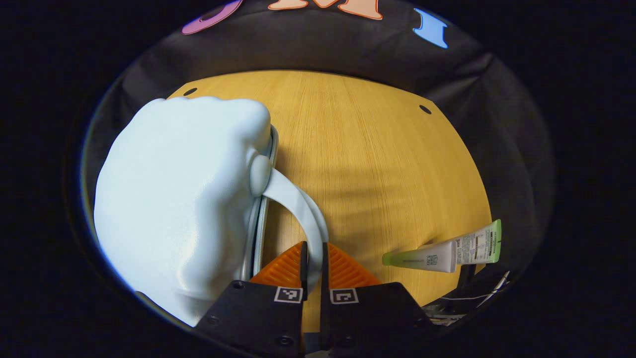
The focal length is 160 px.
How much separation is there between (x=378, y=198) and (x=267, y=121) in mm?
193

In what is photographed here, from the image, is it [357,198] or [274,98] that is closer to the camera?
[357,198]

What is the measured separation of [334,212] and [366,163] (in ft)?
0.369

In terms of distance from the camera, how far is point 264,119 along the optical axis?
12.8 centimetres

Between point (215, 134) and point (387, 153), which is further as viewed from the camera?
point (387, 153)

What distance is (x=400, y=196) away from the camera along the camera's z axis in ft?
0.772

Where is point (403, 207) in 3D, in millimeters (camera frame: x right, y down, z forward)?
(138, 47, 227)

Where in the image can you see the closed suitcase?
(174,198)

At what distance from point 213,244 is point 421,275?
11.08 inches

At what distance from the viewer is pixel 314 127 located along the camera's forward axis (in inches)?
11.12

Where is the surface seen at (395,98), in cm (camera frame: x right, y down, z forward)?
(25.3, -30.9, 40.7)

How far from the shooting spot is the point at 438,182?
0.871 ft

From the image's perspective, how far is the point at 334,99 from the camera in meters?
0.342

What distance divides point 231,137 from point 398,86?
647mm

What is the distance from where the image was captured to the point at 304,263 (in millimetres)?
102

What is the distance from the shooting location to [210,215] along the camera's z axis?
85mm

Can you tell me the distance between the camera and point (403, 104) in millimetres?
396
